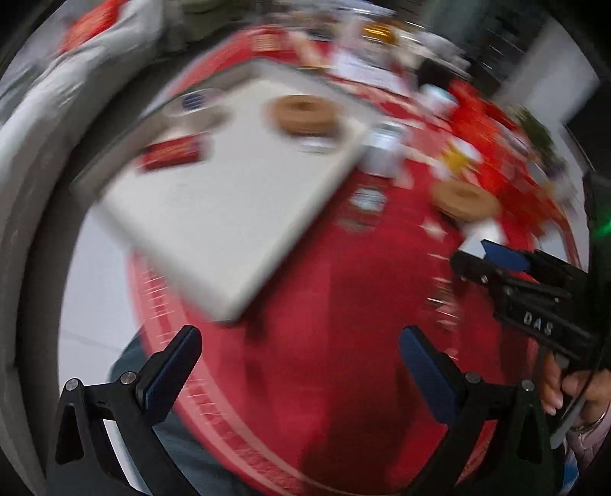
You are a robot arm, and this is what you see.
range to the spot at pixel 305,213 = 7.0 inches
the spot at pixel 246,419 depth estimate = 5.5 inches
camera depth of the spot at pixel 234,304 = 5.4 inches
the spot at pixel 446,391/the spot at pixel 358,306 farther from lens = the spot at pixel 358,306
